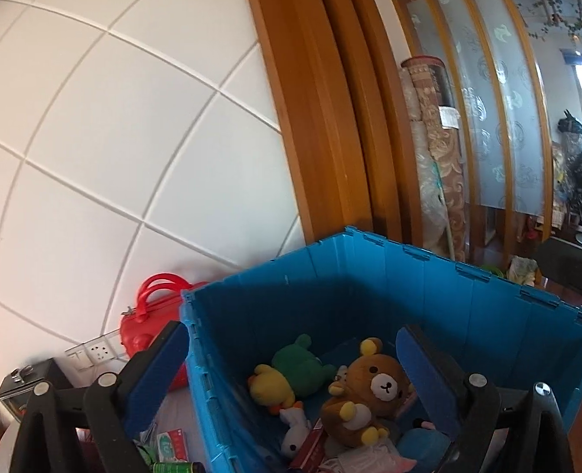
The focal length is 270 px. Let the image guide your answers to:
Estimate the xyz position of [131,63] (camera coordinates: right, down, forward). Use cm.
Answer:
(-43.7, -48.7, 52.0)

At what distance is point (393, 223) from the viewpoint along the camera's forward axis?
2.860 feet

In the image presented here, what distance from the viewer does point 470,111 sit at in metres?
0.983

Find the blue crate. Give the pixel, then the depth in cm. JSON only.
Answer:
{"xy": [421, 286], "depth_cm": 42.5}

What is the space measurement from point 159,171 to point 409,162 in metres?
0.813

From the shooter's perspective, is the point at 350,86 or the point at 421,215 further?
the point at 421,215

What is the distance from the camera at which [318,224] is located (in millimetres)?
772

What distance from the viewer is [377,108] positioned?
757 millimetres

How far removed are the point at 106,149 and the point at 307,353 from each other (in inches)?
28.16

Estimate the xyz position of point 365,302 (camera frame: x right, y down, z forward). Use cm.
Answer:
(17.6, 15.4, 59.7)

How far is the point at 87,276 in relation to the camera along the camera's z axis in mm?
565

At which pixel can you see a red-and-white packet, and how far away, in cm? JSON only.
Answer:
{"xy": [172, 444], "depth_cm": 40.7}

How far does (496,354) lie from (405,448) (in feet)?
0.662

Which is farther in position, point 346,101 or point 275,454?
point 346,101

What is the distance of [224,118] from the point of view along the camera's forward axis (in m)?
0.691

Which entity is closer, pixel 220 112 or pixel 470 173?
pixel 220 112

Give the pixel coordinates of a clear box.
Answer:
(360, 463)

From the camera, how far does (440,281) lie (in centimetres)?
38.5

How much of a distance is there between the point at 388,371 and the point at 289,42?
0.835 m

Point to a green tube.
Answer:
(174, 471)

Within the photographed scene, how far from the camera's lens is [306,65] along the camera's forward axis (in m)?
0.660
